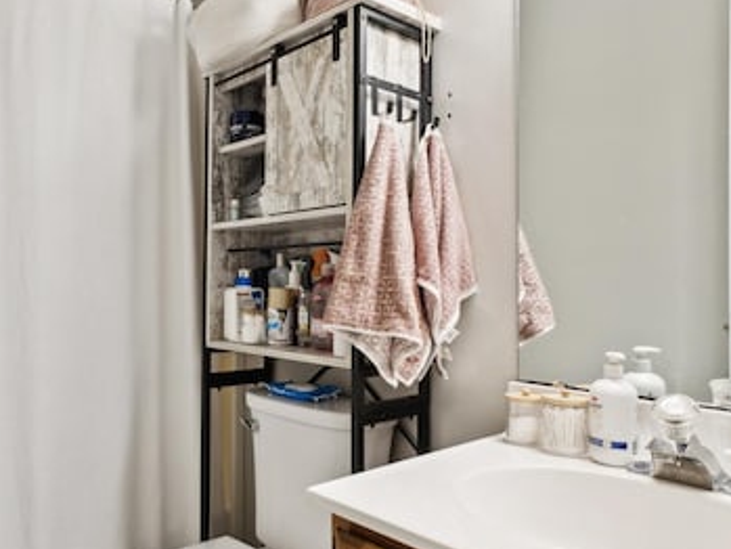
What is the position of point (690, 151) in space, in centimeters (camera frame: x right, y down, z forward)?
(50, -19, 108)

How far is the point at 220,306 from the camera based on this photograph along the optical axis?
5.14ft

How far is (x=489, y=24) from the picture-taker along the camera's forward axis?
1300 mm

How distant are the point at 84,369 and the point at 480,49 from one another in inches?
46.7

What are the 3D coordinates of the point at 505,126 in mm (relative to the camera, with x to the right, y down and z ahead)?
(261, -288, 1269)

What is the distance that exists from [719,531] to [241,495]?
4.21ft

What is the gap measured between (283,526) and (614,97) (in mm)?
1110

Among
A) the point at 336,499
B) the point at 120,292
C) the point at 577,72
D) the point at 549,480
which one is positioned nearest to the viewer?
the point at 336,499

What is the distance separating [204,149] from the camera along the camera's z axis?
5.68 ft

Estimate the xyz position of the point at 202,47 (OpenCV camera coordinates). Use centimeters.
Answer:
(-41, -57, 146)

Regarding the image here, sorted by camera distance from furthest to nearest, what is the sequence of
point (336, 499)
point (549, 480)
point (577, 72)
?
point (577, 72) → point (549, 480) → point (336, 499)

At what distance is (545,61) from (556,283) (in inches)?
16.7

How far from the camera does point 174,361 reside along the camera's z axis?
1.59 meters

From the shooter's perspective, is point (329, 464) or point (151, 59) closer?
point (329, 464)

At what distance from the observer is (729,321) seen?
3.39 feet

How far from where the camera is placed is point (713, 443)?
3.38 ft

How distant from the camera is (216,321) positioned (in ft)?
5.12

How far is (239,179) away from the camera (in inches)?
63.5

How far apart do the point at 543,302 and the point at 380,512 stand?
58cm

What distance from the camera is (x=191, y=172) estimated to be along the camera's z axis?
5.44ft

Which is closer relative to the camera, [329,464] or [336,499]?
[336,499]

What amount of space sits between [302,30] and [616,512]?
106 cm
